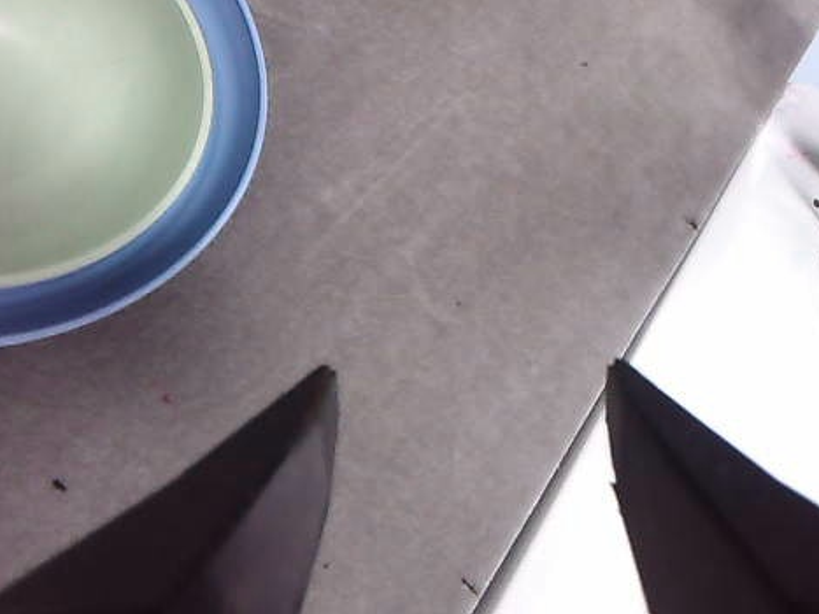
(1) how much distance between gripper fingers and the green bowl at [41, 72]
(Unit: inches) Answer in a sentence.
Solution: Measured at the fingertips, my distance to the green bowl is 10.1 inches.
